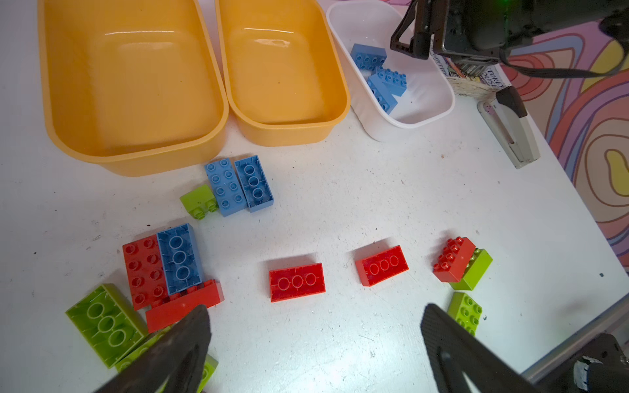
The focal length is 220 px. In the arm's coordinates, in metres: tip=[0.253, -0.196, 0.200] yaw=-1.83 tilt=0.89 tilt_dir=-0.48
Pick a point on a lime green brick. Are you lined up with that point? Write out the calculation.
Lime green brick: pixel (112, 328)
Where the gripper would land if lowered straight down: (274, 303)
Offset right in the image ≈ -0.148 m
Offset up in the image ≈ -0.018 m
Image right, in the arm's axes = (cos(yaw), sin(yaw)) = (cos(-1.83), sin(-1.83)) = (-0.256, -0.967)
Image up, in the arm's axes = (-sin(yaw), cos(yaw)) = (0.967, -0.256)
Move = offset right × image right + offset up × image up = -0.148 × (-0.256, -0.967) + (-0.018) × (0.967, -0.256) = (0.020, 0.148) m
Goal = tip + move = (0.253, -0.196) + (0.020, 0.148) = (0.273, -0.048) m
Length of the move = √(0.020² + 0.148²) = 0.149 m
Lined up (within 0.02 m)? 0.149 ≥ 0.02, so no
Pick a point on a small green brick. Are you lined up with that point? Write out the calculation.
Small green brick: pixel (200, 201)
Where the gripper would land if lowered straight down: (274, 303)
Offset right in the image ≈ -0.091 m
Offset up in the image ≈ 0.101 m
Image right, in the arm's axes = (cos(yaw), sin(yaw)) = (cos(-1.83), sin(-1.83)) = (-0.256, -0.967)
Image up, in the arm's axes = (-sin(yaw), cos(yaw)) = (0.967, -0.256)
Move = offset right × image right + offset up × image up = -0.091 × (-0.256, -0.967) + 0.101 × (0.967, -0.256) = (0.121, 0.062) m
Goal = tip + move = (0.253, -0.196) + (0.121, 0.062) = (0.374, -0.134) m
Length of the move = √(0.121² + 0.062²) = 0.136 m
Lined up (within 0.02 m)? 0.136 ≥ 0.02, so no
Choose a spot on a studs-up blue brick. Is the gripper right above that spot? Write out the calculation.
Studs-up blue brick: pixel (221, 175)
Where the gripper would land if lowered straight down: (274, 303)
Offset right in the image ≈ -0.075 m
Offset up in the image ≈ 0.138 m
Image right, in the arm's axes = (cos(yaw), sin(yaw)) = (cos(-1.83), sin(-1.83)) = (-0.256, -0.967)
Image up, in the arm's axes = (-sin(yaw), cos(yaw)) = (0.967, -0.256)
Move = offset right × image right + offset up × image up = -0.075 × (-0.256, -0.967) + 0.138 × (0.967, -0.256) = (0.153, 0.037) m
Goal = tip + move = (0.253, -0.196) + (0.153, 0.037) = (0.406, -0.159) m
Length of the move = √(0.153² + 0.037²) = 0.157 m
Lined up (within 0.02 m)? 0.157 ≥ 0.02, so no
